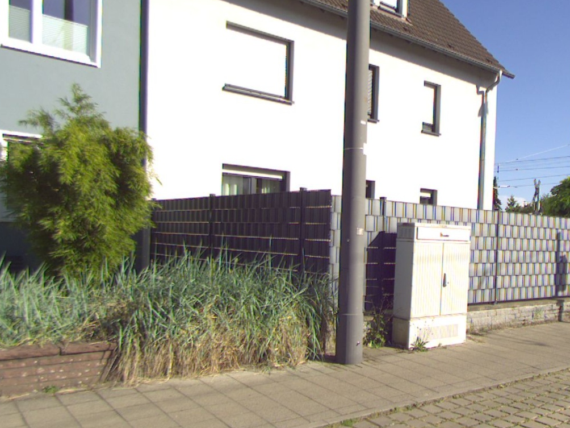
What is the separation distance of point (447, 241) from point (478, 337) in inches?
58.4

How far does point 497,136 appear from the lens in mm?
17486

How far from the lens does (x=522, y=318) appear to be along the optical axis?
29.2ft

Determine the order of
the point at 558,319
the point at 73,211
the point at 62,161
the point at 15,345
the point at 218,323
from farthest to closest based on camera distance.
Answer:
1. the point at 558,319
2. the point at 73,211
3. the point at 62,161
4. the point at 218,323
5. the point at 15,345

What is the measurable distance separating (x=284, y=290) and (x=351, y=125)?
193 cm

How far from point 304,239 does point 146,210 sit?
3.57 meters

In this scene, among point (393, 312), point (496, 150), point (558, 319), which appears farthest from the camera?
point (496, 150)

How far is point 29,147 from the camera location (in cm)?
864

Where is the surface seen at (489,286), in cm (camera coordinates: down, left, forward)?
(108, -321, 847)

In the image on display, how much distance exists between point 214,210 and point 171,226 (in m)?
1.73

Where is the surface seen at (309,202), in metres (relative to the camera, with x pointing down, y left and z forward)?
(-0.13, -0.32, 7.23)

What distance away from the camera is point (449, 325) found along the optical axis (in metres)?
7.23

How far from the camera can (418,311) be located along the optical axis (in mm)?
6925

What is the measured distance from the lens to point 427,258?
7.00 m

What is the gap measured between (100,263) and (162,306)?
12.5 feet

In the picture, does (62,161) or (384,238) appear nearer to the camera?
(384,238)

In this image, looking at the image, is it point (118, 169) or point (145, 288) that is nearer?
point (145, 288)

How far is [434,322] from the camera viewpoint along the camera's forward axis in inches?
279

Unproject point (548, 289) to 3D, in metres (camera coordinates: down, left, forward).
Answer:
(1.26, -4.66, 9.39)

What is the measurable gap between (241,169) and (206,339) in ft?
24.9

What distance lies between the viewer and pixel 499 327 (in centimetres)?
835

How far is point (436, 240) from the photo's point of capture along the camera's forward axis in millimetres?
7101

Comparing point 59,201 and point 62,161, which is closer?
point 62,161
